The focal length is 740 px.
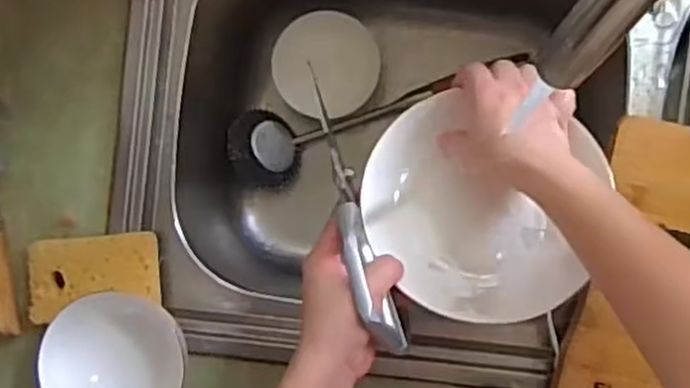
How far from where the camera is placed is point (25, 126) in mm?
645

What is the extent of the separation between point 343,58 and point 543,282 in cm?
36.2

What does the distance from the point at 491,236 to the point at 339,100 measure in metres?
0.303

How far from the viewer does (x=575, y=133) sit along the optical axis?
53.1cm

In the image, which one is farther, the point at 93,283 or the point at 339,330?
the point at 93,283

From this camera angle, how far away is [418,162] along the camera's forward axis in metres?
0.563

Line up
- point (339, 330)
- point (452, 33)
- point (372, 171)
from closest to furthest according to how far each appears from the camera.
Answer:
point (339, 330), point (372, 171), point (452, 33)

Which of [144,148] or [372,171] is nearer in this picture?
[372,171]

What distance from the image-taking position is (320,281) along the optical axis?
49.8 centimetres

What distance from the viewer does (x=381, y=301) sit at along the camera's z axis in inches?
19.39

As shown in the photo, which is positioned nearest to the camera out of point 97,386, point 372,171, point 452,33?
point 372,171

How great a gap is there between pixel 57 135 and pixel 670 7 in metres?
0.536

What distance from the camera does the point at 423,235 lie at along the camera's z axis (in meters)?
0.547

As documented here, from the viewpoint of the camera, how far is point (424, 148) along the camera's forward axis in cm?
56.2

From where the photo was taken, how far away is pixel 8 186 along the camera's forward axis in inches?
26.12

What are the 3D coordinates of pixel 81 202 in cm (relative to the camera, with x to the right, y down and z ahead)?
(-23.8, 0.8, 66.2)

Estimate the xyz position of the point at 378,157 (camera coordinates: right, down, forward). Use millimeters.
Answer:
(25, -27, 544)

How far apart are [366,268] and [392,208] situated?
0.068m

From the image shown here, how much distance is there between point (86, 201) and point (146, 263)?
0.087m

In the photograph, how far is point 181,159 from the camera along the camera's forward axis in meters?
0.669

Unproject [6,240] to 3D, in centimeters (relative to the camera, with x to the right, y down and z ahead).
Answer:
(-30.0, 4.1, 65.2)

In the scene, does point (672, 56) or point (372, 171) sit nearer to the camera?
point (372, 171)

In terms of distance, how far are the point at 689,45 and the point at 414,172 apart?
25.0 cm
